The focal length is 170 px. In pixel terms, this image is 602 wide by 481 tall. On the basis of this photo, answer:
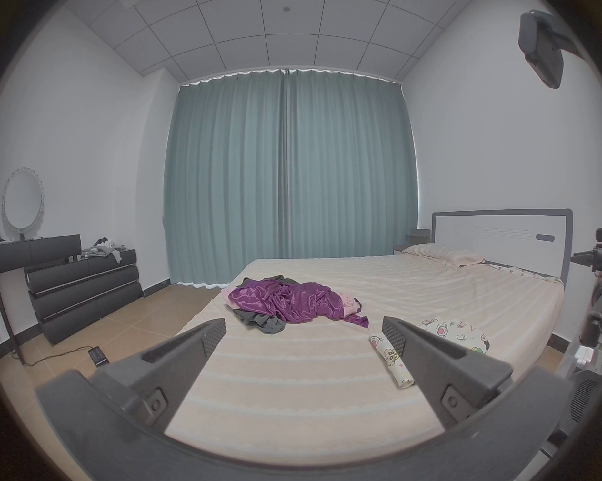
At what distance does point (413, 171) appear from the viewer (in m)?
1.845

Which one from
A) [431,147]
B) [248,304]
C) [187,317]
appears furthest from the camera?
[431,147]

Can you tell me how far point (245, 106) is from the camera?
1.679 m

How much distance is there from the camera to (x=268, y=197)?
1.822m

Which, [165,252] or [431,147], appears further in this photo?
[165,252]

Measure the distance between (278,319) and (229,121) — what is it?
7.378 ft

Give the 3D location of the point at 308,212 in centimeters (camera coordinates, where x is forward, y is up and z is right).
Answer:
(185.2, 31.4, 8.4)

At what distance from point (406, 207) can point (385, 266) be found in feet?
3.856

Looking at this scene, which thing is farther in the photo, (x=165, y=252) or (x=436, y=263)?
(x=165, y=252)

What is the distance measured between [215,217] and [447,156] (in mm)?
2695

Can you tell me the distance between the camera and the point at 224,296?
1.905 ft

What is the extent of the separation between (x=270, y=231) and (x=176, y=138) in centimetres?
179.8

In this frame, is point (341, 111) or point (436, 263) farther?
point (341, 111)

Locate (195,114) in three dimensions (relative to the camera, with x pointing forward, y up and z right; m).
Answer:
(1.645, 1.665, -1.398)

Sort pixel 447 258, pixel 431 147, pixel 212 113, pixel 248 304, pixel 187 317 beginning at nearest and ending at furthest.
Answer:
pixel 248 304, pixel 447 258, pixel 187 317, pixel 431 147, pixel 212 113

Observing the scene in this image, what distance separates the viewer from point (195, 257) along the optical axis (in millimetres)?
1865

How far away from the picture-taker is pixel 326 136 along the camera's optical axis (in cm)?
177.2

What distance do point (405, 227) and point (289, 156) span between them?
169.1 centimetres

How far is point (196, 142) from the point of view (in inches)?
66.87

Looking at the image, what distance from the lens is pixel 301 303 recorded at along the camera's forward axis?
0.588 metres

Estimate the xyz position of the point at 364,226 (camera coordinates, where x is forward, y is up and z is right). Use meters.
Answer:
(1.902, 0.164, 0.750)

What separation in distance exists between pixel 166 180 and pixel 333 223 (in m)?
2.166

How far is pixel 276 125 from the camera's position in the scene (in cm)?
172.8
